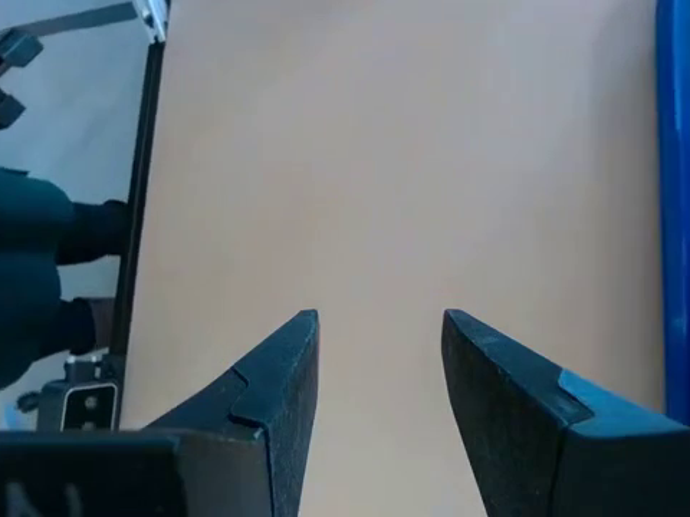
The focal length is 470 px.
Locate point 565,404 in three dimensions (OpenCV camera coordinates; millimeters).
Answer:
(31, 20, 65)

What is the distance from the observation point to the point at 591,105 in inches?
11.06

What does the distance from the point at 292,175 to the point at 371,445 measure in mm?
195

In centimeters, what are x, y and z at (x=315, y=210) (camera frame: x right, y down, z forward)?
(-2.1, -3.4, 33.5)

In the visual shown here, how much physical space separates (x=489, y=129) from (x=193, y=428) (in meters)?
0.287

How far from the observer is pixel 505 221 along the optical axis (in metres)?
0.289

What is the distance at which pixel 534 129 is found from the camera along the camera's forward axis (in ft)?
0.954

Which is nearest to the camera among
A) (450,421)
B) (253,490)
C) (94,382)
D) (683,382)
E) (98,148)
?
(253,490)

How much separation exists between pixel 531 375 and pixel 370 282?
24.0 cm

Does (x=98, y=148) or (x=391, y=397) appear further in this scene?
(x=98, y=148)

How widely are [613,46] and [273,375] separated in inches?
12.19

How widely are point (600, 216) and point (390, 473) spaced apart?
201mm

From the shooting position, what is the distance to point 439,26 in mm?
322

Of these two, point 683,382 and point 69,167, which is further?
point 69,167

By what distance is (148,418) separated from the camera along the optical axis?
361 mm

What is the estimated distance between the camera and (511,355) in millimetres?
81

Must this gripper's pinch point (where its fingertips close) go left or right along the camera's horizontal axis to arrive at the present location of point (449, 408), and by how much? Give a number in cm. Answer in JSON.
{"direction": "right", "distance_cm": 5.3}

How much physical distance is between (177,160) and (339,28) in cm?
16.7

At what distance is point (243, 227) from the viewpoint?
1.161 ft

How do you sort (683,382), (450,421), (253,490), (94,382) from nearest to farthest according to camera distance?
1. (253,490)
2. (683,382)
3. (450,421)
4. (94,382)

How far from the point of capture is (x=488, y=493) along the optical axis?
0.275 feet

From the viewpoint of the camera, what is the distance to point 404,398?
296 millimetres

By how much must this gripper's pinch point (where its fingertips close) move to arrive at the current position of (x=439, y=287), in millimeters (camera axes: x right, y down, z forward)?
(49, 1, 189)

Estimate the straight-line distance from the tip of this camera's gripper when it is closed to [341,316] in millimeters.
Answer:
210

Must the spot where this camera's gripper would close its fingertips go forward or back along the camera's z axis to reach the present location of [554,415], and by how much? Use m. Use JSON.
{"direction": "back", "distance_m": 0.047}

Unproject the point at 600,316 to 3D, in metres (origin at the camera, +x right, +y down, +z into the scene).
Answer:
(0.145, 0.033, 0.264)

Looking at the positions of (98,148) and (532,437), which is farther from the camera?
(98,148)
